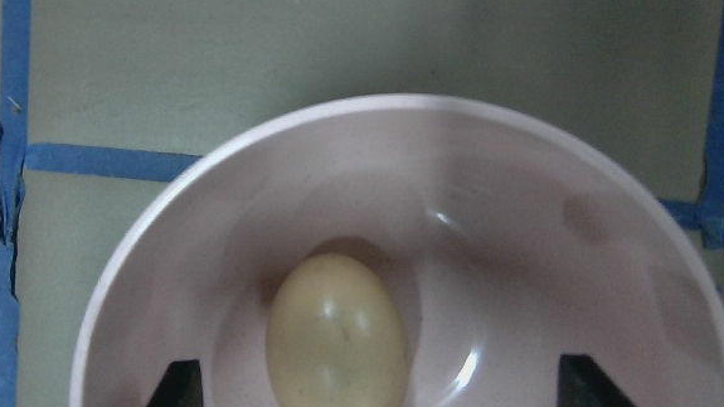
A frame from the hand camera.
Determine the lateral and vertical displacement of the end effector required to align it with the pink bowl near (519, 250) in the gripper frame.
Right by 4.4 cm, then up by 3.0 cm

Need depth of the pink bowl near (519, 250) from the camera.
About 17.4 cm

Please report the left/right offset of the egg near (336, 348) from the gripper.
Left by 1.1 cm

